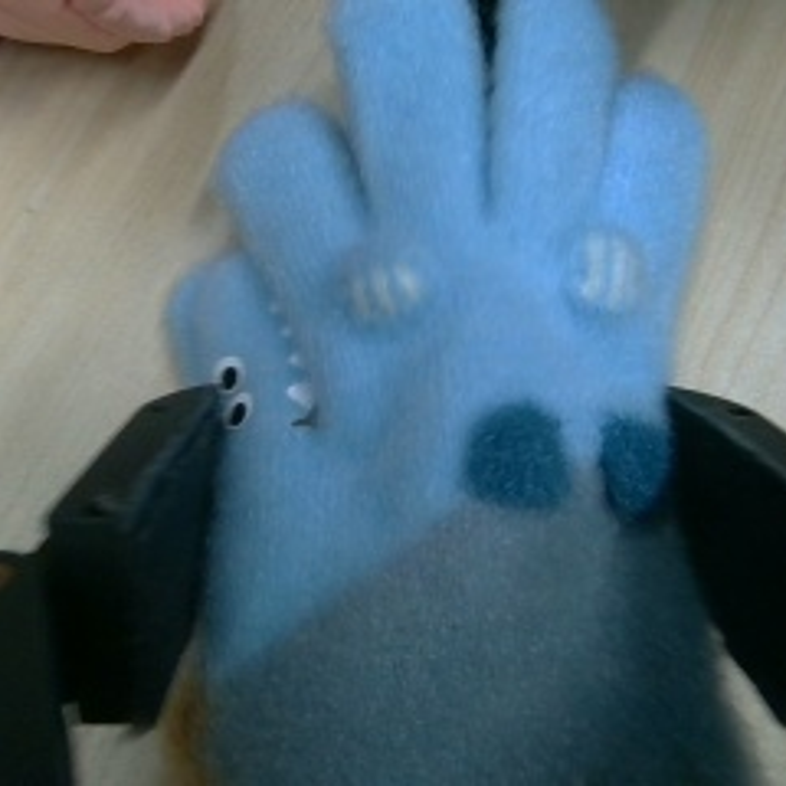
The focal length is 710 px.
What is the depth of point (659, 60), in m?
0.132
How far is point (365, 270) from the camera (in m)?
0.084
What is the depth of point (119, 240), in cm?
12.0
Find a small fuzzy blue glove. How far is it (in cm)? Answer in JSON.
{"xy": [456, 623], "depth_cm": 7.1}
